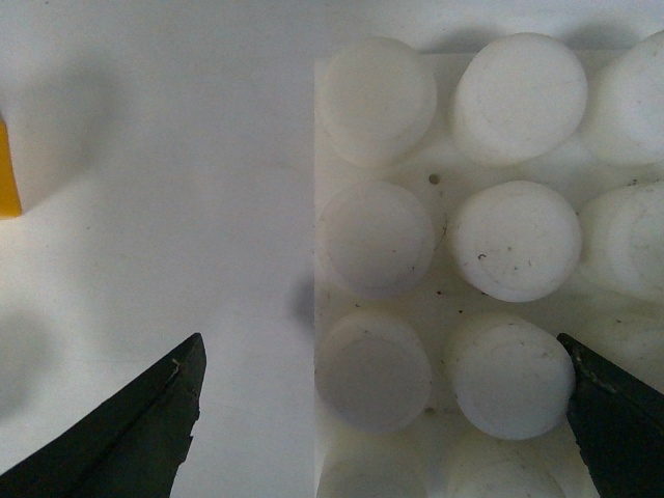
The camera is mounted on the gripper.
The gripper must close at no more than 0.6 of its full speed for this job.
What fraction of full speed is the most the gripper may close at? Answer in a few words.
0.6 of full speed
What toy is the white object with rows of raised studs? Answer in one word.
Brick
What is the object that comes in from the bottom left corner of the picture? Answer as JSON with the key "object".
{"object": "gripper finger"}
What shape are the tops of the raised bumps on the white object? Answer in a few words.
Round, like circles
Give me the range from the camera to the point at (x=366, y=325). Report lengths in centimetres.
~8.9 cm
